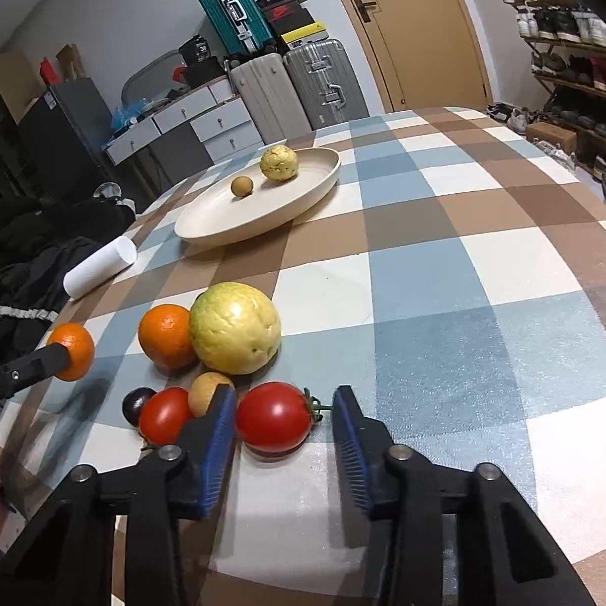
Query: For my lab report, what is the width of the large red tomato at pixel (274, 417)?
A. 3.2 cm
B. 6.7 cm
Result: A
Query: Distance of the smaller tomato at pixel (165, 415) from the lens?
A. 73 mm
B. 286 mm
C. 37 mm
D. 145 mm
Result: D
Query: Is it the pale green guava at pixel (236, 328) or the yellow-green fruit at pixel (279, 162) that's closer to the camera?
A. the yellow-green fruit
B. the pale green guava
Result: B
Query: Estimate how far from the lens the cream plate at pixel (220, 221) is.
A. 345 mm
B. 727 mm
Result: A
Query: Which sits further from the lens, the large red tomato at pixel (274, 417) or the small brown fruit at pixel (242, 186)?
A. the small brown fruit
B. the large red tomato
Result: A
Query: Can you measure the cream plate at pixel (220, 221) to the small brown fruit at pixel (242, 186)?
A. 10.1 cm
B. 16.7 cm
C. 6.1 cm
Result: C
